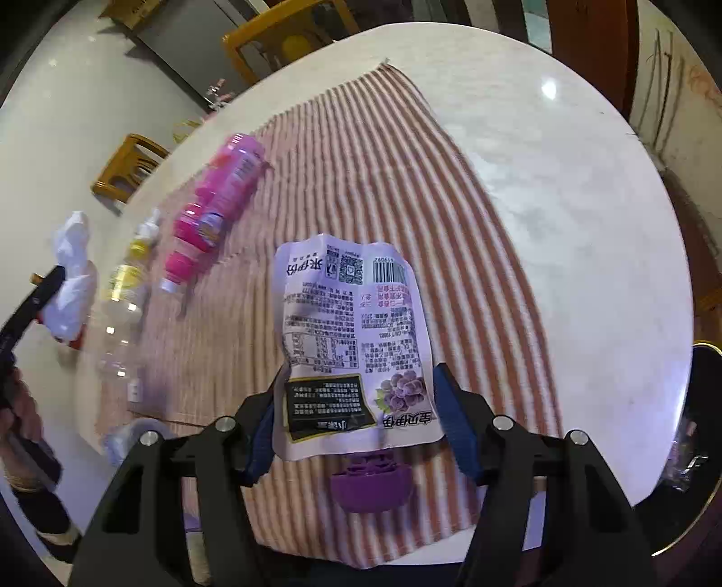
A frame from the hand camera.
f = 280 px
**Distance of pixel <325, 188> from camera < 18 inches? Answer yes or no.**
yes

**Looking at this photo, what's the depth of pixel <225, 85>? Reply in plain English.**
Pixel <225, 85> is at a depth of 47 inches.

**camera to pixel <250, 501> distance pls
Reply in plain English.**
Along the camera's viewing axis, pixel <250, 501> is 5 inches out.

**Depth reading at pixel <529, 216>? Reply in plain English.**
From the viewpoint of this photo, pixel <529, 216> is 5 inches away.

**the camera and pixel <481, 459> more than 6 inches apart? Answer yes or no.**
no

